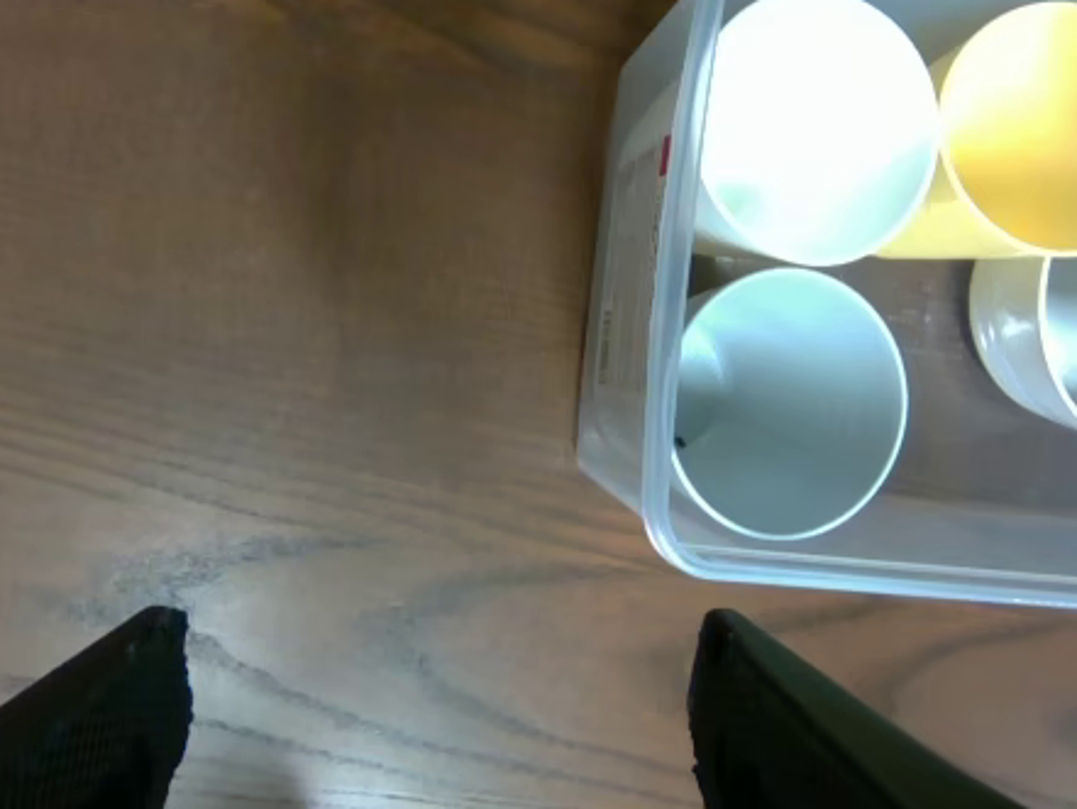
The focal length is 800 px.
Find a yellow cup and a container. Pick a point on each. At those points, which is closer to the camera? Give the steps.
Yellow cup: pixel (1061, 157), depth: about 25.3 cm
Container: pixel (1017, 516), depth: about 33.5 cm
Depths: 25.3 < 33.5
Closer to the camera: yellow cup
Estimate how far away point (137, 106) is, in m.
0.280
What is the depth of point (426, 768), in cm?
30.4
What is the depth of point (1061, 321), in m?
0.300
